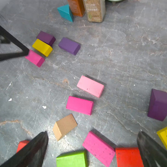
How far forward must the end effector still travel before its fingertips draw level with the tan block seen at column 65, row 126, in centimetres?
7.7 cm
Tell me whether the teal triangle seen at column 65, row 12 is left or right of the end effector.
left
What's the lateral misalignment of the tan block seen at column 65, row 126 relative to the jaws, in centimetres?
left by 5.9 cm
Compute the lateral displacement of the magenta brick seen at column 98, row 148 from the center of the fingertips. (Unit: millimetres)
right by 11 mm
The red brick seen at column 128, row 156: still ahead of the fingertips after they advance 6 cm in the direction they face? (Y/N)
N
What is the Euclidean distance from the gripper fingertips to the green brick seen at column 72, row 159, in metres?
0.132 m
